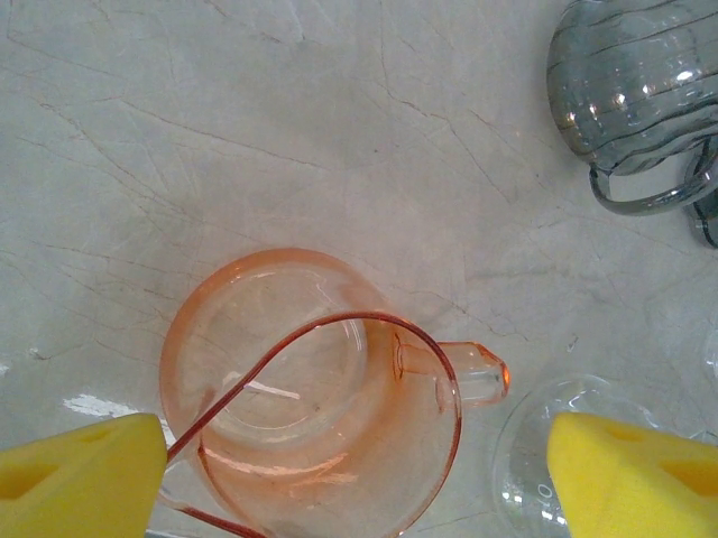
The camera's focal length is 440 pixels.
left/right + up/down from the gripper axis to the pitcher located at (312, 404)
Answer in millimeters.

20 left and 79 down

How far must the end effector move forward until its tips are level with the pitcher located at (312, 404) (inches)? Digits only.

4

